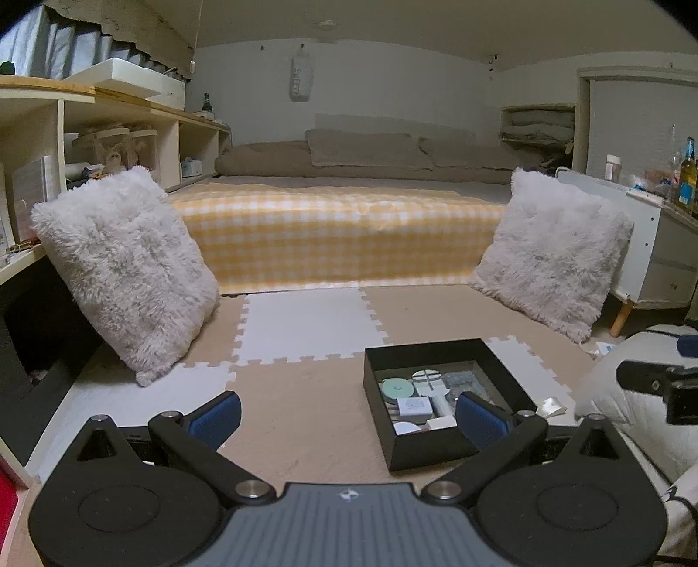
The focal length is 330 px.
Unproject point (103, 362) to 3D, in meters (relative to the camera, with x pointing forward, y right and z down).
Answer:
(0.515, -0.491, 0.089)

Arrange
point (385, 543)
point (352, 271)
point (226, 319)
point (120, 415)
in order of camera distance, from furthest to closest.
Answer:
point (352, 271) → point (226, 319) → point (120, 415) → point (385, 543)

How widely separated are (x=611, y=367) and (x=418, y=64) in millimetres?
2268

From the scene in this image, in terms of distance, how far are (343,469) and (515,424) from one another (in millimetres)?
321

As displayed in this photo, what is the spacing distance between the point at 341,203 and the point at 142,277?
46.8cm

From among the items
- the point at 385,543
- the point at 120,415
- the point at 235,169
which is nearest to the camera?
the point at 385,543

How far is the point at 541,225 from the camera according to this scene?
2.182 feet

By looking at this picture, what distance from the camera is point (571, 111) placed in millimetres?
1298

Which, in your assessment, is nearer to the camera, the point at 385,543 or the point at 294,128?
the point at 385,543

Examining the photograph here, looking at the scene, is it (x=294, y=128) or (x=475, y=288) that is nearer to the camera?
(x=475, y=288)

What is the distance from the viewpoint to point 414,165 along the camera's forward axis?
1766 millimetres

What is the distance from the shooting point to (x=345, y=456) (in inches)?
15.20

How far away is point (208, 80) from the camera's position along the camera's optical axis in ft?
5.16

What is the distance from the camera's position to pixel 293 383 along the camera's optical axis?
511 millimetres

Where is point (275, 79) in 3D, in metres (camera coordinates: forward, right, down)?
(1.661, -0.472, -1.546)

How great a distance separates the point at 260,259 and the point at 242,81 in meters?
1.71

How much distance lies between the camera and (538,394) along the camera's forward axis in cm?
47.8

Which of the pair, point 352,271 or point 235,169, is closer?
point 352,271

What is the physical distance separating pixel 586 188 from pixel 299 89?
1766 mm

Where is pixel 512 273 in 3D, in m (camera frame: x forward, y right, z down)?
(0.731, 0.408, -0.111)

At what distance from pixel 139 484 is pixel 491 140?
270.3cm

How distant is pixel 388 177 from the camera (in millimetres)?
1754

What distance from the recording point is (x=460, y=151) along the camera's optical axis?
190.1 cm
